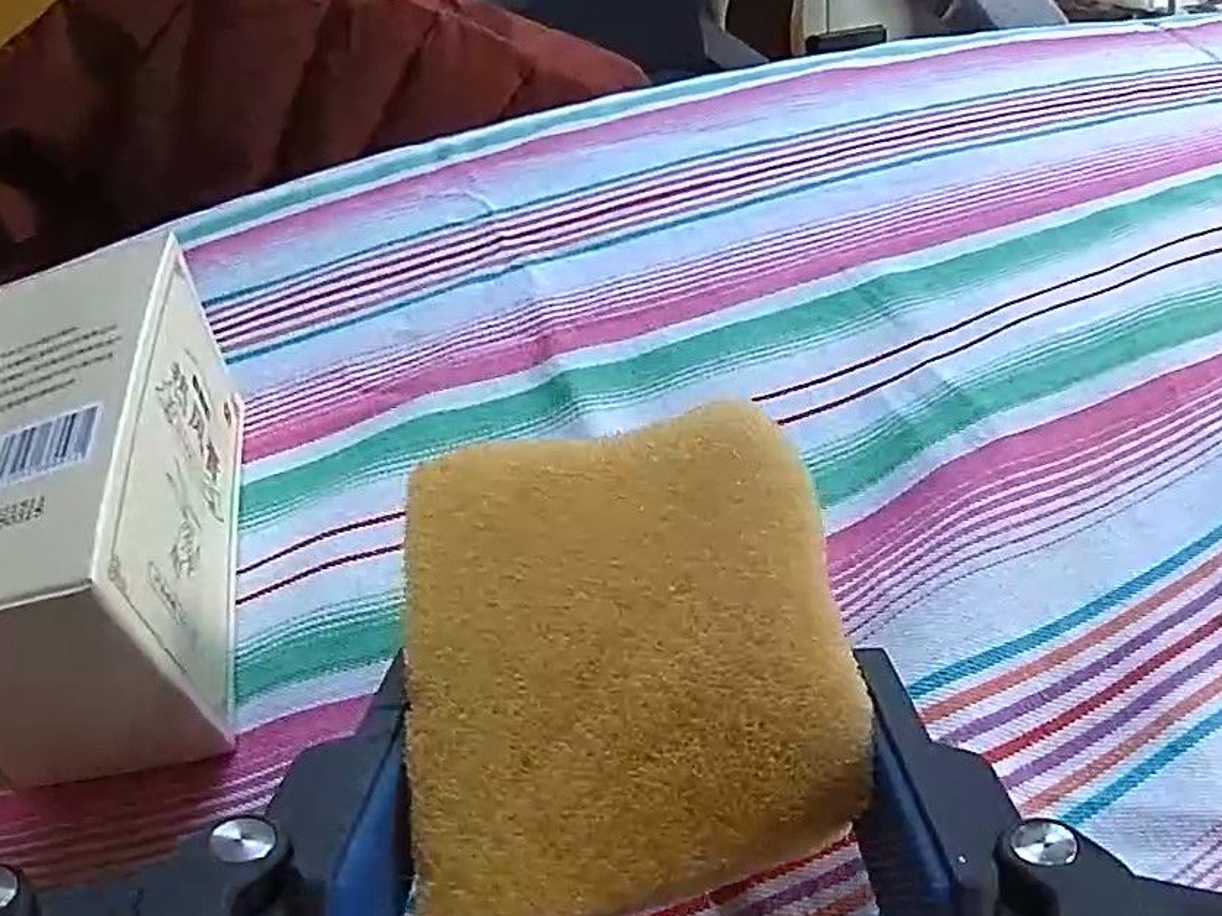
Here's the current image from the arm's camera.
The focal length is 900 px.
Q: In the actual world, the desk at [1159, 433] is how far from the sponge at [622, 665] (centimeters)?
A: Around 14 cm.
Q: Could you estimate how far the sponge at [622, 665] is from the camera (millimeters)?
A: Around 101 mm.
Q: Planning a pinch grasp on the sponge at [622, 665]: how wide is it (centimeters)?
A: Around 5 cm.
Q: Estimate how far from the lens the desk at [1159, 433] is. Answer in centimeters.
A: Around 17 cm.
